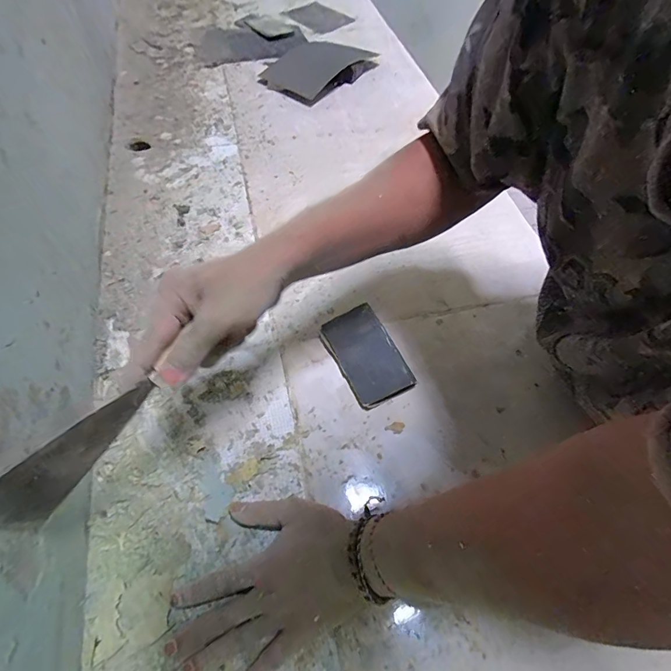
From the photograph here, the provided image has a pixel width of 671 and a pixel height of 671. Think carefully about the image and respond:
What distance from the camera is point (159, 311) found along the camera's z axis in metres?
0.488

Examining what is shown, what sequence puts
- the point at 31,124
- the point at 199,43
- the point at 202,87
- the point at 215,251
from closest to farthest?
the point at 31,124 → the point at 215,251 → the point at 202,87 → the point at 199,43

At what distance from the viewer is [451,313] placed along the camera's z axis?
0.508 meters

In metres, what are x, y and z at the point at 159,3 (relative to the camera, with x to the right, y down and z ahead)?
(-0.421, -0.795, 0.958)

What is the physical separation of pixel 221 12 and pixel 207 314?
3.435 feet

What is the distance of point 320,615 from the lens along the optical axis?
1.037ft

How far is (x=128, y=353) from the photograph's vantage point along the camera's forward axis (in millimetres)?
457

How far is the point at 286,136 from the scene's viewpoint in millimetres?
697

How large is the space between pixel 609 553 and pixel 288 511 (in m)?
0.243

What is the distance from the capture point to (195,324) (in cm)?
27.2

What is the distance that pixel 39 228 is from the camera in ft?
1.252

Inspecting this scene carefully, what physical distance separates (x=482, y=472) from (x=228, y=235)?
43.7cm

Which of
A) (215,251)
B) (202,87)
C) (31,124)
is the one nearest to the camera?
(31,124)

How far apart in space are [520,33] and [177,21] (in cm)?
98.4

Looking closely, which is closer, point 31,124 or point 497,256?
point 31,124

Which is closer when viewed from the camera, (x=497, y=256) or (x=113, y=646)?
(x=113, y=646)

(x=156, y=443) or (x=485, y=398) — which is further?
(x=485, y=398)

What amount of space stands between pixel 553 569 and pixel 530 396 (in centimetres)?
27.1

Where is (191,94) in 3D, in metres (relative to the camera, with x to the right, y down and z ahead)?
(-0.271, -0.456, 0.757)

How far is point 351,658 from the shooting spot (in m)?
0.320

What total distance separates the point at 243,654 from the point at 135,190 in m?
0.595

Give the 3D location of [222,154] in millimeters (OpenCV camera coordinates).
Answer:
(-186, -298, 659)

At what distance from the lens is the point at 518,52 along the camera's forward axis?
0.815 ft
